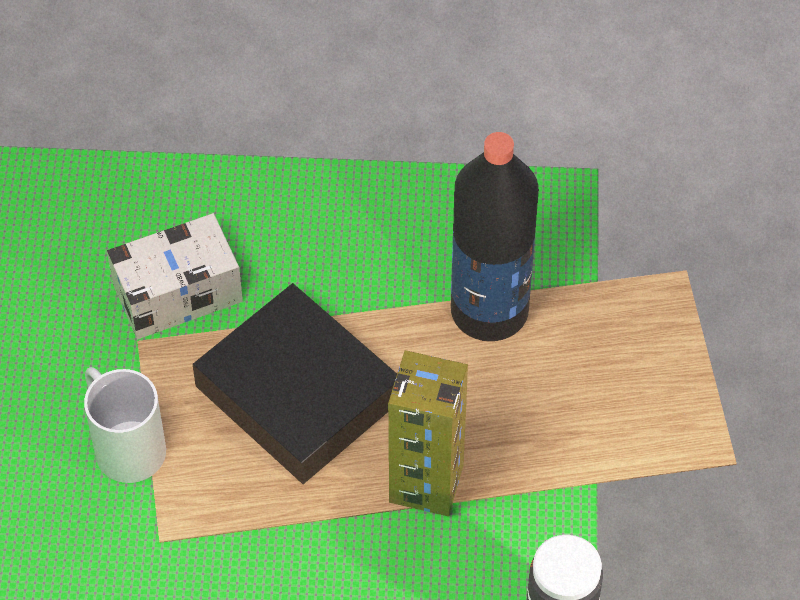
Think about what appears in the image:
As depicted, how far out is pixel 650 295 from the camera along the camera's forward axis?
272.5 cm

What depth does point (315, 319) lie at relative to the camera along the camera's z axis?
8.693ft

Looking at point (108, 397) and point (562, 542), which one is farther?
point (108, 397)

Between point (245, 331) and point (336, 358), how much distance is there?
0.106 m

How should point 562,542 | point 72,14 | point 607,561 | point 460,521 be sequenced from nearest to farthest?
point 562,542 → point 460,521 → point 607,561 → point 72,14

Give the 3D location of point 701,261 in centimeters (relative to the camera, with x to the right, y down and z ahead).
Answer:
(45.4, -5.8, 364.3)

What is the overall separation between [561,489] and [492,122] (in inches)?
50.53

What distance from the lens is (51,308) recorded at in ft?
8.921

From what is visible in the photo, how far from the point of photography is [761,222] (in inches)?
144.94

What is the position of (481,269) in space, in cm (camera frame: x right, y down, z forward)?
(8.7, -3.2, 257.4)

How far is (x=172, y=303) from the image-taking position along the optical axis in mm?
2667

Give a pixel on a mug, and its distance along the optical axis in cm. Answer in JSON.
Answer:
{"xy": [124, 424], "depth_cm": 263.1}

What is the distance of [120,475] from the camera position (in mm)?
2584

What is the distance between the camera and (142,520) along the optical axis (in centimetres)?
257.5

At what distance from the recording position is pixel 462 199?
98.61 inches

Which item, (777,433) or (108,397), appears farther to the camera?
(777,433)

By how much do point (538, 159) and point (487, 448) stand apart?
1.195 meters

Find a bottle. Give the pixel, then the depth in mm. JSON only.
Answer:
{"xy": [493, 242], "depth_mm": 2527}

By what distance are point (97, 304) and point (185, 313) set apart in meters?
0.106
